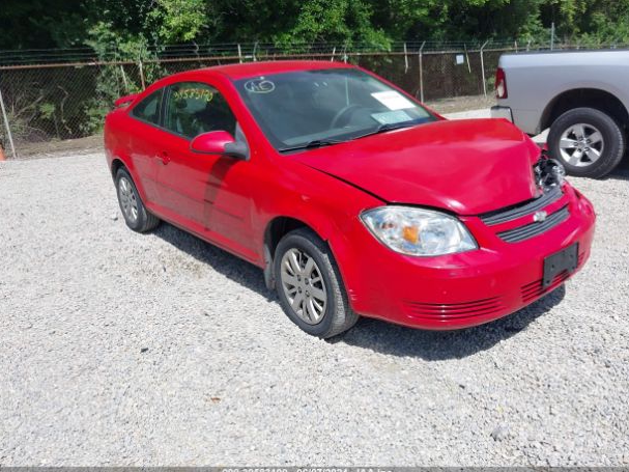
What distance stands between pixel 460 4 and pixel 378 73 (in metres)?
8.68

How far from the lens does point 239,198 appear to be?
3945mm

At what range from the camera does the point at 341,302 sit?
3355mm

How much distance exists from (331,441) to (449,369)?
860mm

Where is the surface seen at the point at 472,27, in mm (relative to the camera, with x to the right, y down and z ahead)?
(7813, -10332, 29250)

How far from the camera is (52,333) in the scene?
401 centimetres

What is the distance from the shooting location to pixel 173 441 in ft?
9.32

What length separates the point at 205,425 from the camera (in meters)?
2.94

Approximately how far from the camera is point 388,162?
11.1 feet

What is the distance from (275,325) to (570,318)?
1.87m

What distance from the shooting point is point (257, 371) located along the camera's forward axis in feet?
11.0

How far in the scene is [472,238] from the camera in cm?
303

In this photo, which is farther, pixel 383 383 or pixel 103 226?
pixel 103 226

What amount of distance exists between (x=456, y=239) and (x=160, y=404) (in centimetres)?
178

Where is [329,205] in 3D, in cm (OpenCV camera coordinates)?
(8, -17, 326)

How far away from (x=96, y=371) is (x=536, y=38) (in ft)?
105

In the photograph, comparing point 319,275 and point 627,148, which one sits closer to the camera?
point 319,275

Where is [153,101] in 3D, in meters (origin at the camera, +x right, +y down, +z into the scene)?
(-1.44, -1.21, 5.27)

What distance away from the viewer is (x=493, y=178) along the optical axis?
3.25 m

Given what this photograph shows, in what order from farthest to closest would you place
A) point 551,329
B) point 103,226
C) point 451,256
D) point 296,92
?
point 103,226
point 296,92
point 551,329
point 451,256

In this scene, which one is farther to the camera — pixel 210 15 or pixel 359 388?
pixel 210 15

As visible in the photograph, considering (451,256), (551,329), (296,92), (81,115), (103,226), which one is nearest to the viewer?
(451,256)

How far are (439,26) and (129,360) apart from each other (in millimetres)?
25771
